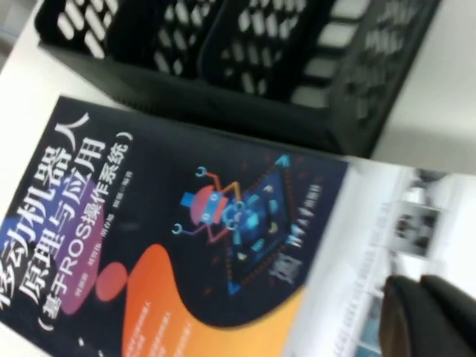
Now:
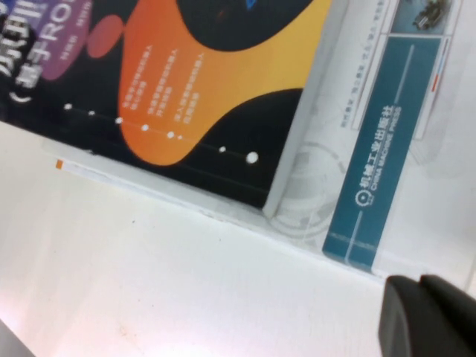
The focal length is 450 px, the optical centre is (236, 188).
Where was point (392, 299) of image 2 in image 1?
on the gripper
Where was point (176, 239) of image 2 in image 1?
out of view
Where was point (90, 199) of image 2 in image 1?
out of view
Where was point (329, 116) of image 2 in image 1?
out of view
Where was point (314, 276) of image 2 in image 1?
out of view
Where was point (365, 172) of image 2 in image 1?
out of view
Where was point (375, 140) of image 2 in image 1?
out of view
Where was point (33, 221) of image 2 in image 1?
out of view
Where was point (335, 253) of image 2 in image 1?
out of view
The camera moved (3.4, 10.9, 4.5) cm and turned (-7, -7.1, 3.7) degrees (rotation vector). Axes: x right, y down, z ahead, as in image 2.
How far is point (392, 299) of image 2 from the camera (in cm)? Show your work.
Same point in image 1: it moves with the camera, so can't triangulate
Depth by eye ~ 10.9 cm
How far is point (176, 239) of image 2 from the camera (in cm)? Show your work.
Same point in image 1: out of view, so can't triangulate
Depth by eye ~ 28.0 cm
